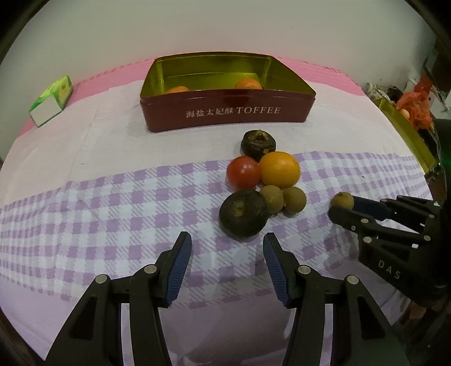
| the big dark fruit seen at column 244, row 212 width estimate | 1.5 in |
